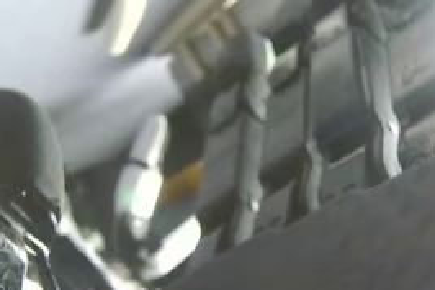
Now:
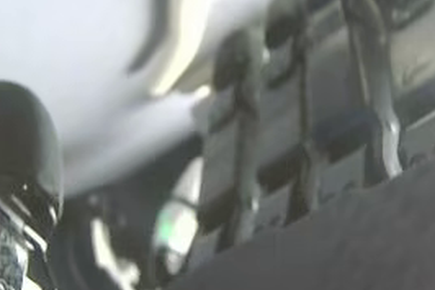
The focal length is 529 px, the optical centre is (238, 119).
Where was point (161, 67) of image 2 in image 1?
[115, 25]
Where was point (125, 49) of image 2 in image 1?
[74, 6]
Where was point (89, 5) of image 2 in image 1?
out of view
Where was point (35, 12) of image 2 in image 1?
out of view
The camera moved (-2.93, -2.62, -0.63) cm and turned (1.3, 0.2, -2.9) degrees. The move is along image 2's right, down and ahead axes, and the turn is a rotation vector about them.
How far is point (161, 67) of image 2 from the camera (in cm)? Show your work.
Same point in image 1: (115, 25)
Lens distortion: small
With the camera's turn undone = (115, 25) rotated by (-1.3, -0.2, 2.9) degrees = (118, 31)
Shift in x = 118 − 161 = -43 px
Pixels from centre = 118 − 238 = -120 px
Depth = (focal length × move right − pixels from centre × move ahead) ÷ shift = (529 × (-2.93) − (-120) × (-0.63)) ÷ (-43) = (-1549.97 − 75.6) ÷ (-43) = -1625.57 ÷ (-43) = 37.8 cm
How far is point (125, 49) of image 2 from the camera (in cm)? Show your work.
Same point in image 1: (74, 6)
Lens distortion: small
With the camera's turn undone = (74, 6) rotated by (-1.3, -0.2, 2.9) degrees = (78, 10)
Shift in x = 78 − 125 = -47 px
Pixels from centre = 78 − 238 = -160 px
Depth = (focal length × move right − pixels from centre × move ahead) ÷ shift = (529 × (-2.93) − (-160) × (-0.63)) ÷ (-47) = (-1549.97 − 100.8) ÷ (-47) = -1650.77 ÷ (-47) = 35.1 cm
